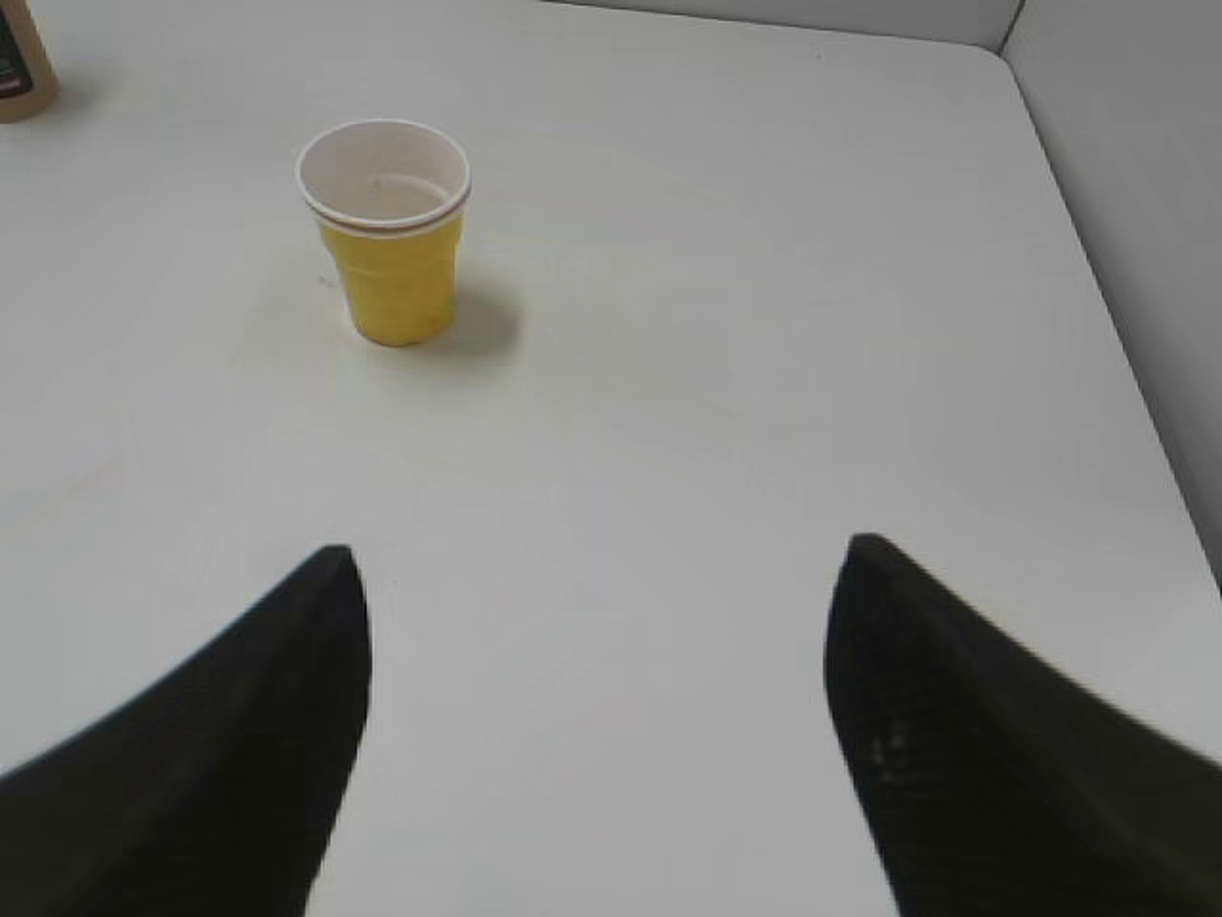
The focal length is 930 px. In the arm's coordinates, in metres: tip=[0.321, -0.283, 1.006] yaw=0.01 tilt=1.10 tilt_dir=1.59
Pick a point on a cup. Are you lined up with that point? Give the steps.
Cup: at (384, 186)
Spot straight below the gripper: below the image
Error right in the image ≈ -0.094 m
Error up in the image ≈ 0.288 m
Image right, in the arm's axes = (cos(yaw), sin(yaw)) = (cos(0.01), sin(0.01)) = (1.000, 0.010)
Image up, in the arm's axes = (-sin(yaw), cos(yaw)) = (-0.010, 1.000)
Move = error right × image right + error up × image up = -0.094 × (1.000, 0.010) + 0.288 × (-0.010, 1.000) = (-0.097, 0.287) m
Goal = tip + move = (0.321, -0.283) + (-0.097, 0.287) = (0.224, 0.004) m
Distance to move = √((-0.097)² + 0.287²) = 0.303 m
Lined up (within 0.02 m)? 0.303 ≥ 0.02, so no
